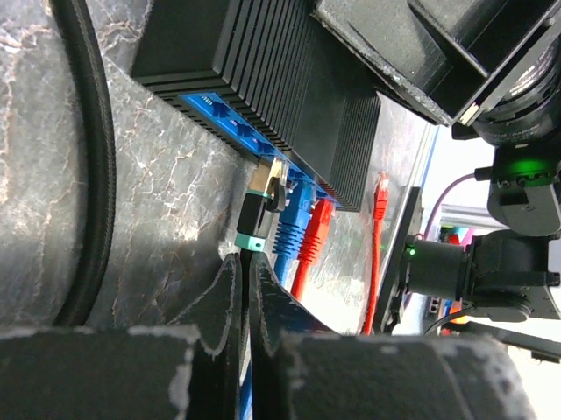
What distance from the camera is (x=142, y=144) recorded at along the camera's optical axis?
0.11 m

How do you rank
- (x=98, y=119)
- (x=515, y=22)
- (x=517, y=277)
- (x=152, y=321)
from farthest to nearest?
(x=517, y=277) > (x=515, y=22) > (x=152, y=321) > (x=98, y=119)

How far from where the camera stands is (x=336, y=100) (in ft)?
0.53

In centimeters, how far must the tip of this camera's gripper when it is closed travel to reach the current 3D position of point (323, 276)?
11.3

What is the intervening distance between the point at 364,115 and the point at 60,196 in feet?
0.49

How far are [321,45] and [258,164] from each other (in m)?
0.05

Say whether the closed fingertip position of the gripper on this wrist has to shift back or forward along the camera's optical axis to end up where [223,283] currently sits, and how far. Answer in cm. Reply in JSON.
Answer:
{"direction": "back", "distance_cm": 4.3}

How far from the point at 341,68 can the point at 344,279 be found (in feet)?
0.57

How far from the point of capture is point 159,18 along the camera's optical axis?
0.10 m

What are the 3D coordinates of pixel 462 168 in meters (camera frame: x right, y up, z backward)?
(0.323, 0.074, -0.703)

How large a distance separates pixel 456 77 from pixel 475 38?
0.055 feet

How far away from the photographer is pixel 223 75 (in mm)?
91

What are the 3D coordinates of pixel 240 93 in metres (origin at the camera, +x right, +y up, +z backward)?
(-0.010, 0.030, -0.098)

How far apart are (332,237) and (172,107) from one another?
16.7 centimetres

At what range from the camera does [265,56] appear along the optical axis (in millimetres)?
108

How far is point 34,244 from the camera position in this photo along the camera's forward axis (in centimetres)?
8.2

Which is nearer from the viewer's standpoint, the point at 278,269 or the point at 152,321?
the point at 152,321

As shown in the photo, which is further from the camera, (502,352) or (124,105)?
(124,105)

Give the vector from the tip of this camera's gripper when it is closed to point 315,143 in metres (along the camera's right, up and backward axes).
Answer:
(0.027, 0.045, -0.002)

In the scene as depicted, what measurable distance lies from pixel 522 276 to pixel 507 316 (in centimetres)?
4.6

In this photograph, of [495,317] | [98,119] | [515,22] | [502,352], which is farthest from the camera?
[495,317]

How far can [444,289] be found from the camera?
0.41 metres

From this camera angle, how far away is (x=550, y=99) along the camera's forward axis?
217mm

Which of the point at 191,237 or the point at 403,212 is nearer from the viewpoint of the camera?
the point at 191,237

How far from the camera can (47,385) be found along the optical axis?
0.095 ft

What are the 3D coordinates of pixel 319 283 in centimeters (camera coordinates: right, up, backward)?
(2.4, -4.7, -24.6)

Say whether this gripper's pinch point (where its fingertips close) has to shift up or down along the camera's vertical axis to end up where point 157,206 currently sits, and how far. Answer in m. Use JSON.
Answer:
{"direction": "up", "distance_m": 0.020}
